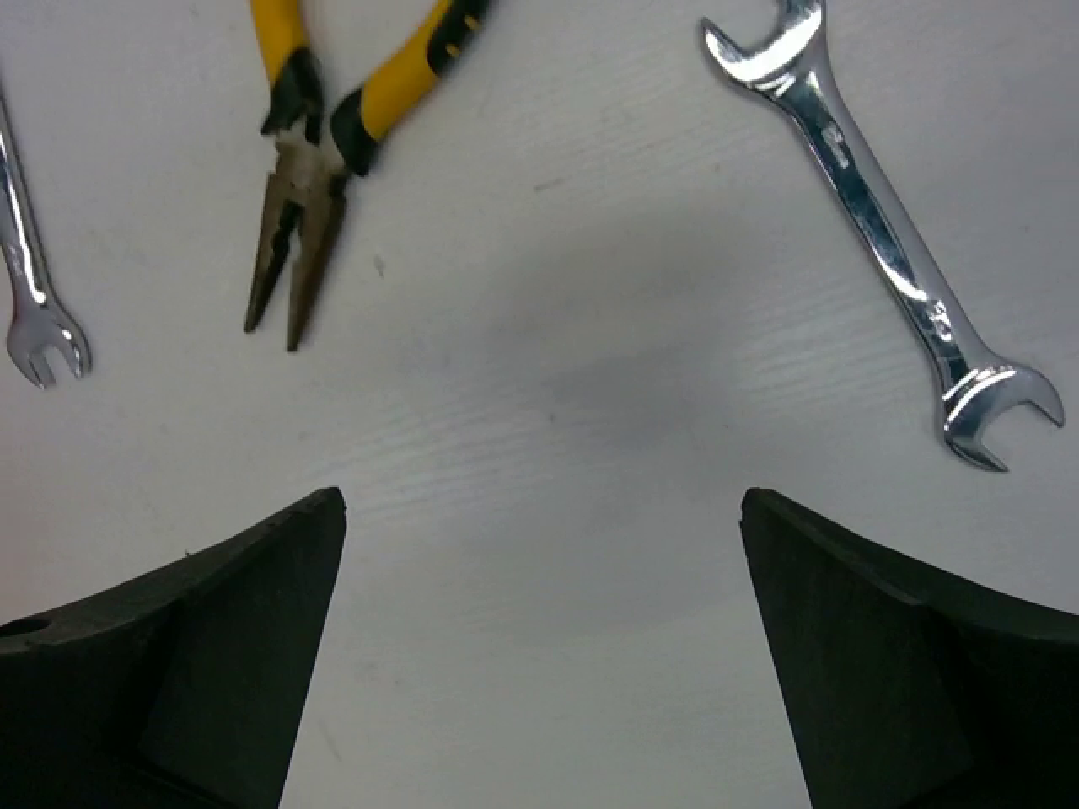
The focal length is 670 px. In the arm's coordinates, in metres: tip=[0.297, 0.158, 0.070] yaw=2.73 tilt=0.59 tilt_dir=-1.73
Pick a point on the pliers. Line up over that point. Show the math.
Pliers: pixel (312, 152)
Going straight down, the gripper lands at: (581, 412)
Gap right in the image ≈ -0.082 m
Gap up in the image ≈ 0.085 m
Image right, in the arm's axes = (cos(yaw), sin(yaw)) = (cos(2.73), sin(2.73)) = (-0.916, 0.400)
Image up, in the arm's axes = (-sin(yaw), cos(yaw)) = (-0.400, -0.916)
Move = gap right × image right + gap up × image up = -0.082 × (-0.916, 0.400) + 0.085 × (-0.400, -0.916) = (0.041, -0.111) m
Target = tip + move = (0.297, 0.158) + (0.041, -0.111) = (0.338, 0.047) m
Length of the move = √(0.041² + (-0.111)²) = 0.118 m
Already lined up (within 0.02 m)? 0.118 ≥ 0.02, so no
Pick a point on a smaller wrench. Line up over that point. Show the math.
Smaller wrench: pixel (26, 272)
Going straight down, the gripper lands at: (581, 412)
Gap right in the image ≈ -0.201 m
Gap up in the image ≈ 0.049 m
Image right, in the arm's axes = (cos(yaw), sin(yaw)) = (cos(2.73), sin(2.73)) = (-0.916, 0.400)
Image up, in the arm's axes = (-sin(yaw), cos(yaw)) = (-0.400, -0.916)
Move = gap right × image right + gap up × image up = -0.201 × (-0.916, 0.400) + 0.049 × (-0.400, -0.916) = (0.165, -0.125) m
Target = tip + move = (0.297, 0.158) + (0.165, -0.125) = (0.462, 0.033) m
Length of the move = √(0.165² + (-0.125)²) = 0.207 m
Already lined up (within 0.02 m)? 0.207 ≥ 0.02, so no
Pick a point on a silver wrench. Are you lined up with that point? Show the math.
Silver wrench: pixel (885, 219)
Going straight down, the gripper lands at: (581, 412)
Gap right in the image ≈ 0.091 m
Gap up in the image ≈ 0.063 m
Image right, in the arm's axes = (cos(yaw), sin(yaw)) = (cos(2.73), sin(2.73)) = (-0.916, 0.400)
Image up, in the arm's axes = (-sin(yaw), cos(yaw)) = (-0.400, -0.916)
Move = gap right × image right + gap up × image up = 0.091 × (-0.916, 0.400) + 0.063 × (-0.400, -0.916) = (-0.109, -0.021) m
Target = tip + move = (0.297, 0.158) + (-0.109, -0.021) = (0.188, 0.137) m
Length of the move = √((-0.109)² + (-0.021)²) = 0.111 m
Lined up (within 0.02 m)? 0.111 ≥ 0.02, so no
